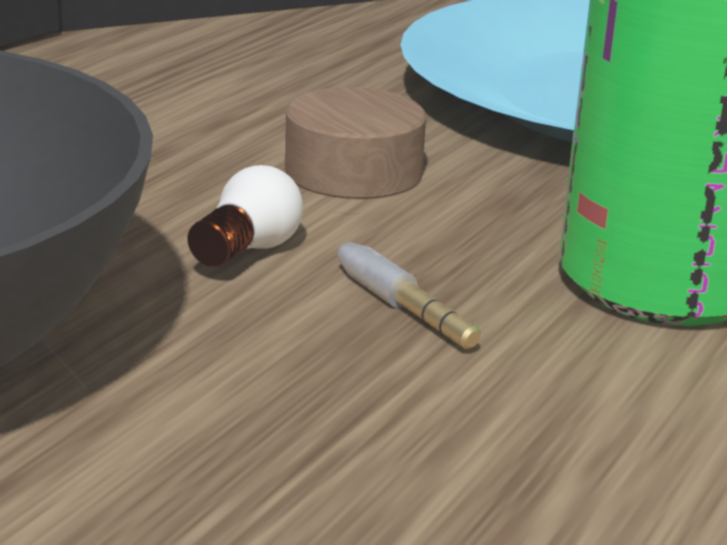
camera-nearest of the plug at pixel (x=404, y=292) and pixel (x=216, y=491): Pixel (x=216, y=491)
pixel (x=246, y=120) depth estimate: 496 mm
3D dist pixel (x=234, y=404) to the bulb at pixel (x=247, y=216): 72 mm
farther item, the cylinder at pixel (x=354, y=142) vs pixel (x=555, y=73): Pixel (x=555, y=73)
